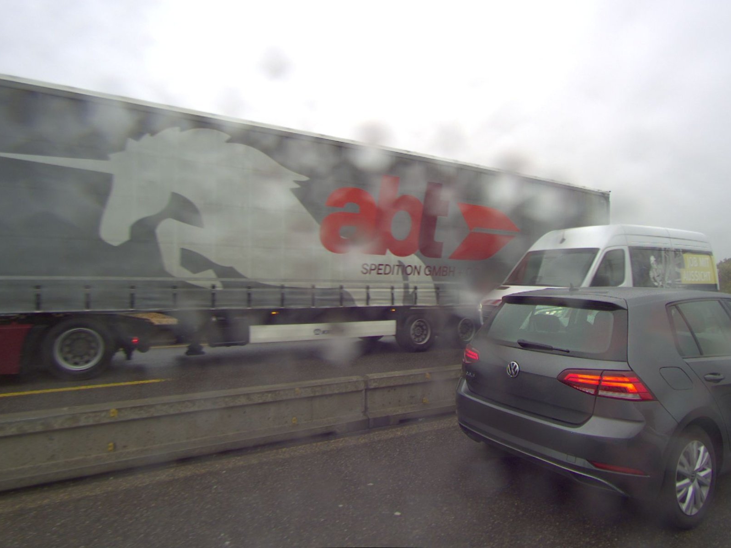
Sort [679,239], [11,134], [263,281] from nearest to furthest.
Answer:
[11,134], [263,281], [679,239]

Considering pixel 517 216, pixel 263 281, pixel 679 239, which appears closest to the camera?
pixel 263 281

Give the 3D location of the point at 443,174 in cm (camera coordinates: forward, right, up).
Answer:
(967, 169, 206)

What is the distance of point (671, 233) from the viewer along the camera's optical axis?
30.0 feet

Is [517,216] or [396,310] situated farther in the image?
[517,216]

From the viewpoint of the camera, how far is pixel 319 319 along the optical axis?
11083 mm

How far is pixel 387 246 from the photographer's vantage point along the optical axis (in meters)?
9.30

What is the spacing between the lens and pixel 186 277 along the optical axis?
7316 mm

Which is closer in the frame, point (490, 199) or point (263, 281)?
point (263, 281)

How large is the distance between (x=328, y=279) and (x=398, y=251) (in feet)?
5.62

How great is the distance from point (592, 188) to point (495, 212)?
381cm

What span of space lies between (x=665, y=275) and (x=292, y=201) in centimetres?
742

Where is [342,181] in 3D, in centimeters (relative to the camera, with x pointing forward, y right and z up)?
(861, -43, 170)

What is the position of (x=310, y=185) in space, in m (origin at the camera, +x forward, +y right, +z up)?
(8.37, -1.01, 1.58)

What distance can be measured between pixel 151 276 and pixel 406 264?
485cm

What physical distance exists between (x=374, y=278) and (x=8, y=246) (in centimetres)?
580

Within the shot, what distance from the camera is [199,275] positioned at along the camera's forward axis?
741 centimetres

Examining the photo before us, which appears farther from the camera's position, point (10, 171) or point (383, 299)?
point (383, 299)

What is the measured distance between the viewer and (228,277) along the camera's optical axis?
763 centimetres

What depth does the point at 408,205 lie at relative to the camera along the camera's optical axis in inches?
371

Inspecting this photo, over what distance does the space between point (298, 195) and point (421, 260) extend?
9.86ft

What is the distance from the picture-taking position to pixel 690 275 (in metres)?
9.21

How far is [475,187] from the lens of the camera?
1032cm
